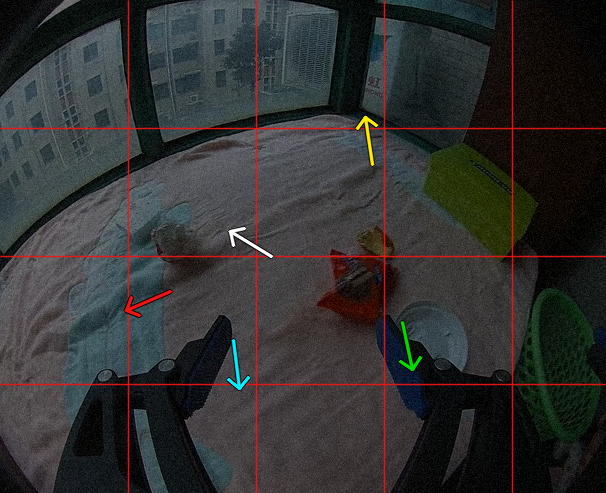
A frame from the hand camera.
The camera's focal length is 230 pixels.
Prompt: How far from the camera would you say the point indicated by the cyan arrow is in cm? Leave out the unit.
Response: 18.1

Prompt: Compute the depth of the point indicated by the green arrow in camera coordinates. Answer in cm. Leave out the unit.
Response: 7.0

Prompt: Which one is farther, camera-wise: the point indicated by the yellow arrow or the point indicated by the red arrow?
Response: point indicated by the yellow arrow

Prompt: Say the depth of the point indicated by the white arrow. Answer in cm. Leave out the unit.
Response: 29.7

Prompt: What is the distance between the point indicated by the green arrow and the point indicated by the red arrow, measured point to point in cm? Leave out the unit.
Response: 28.8

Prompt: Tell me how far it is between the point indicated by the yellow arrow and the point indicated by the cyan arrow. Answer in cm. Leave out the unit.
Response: 81.6

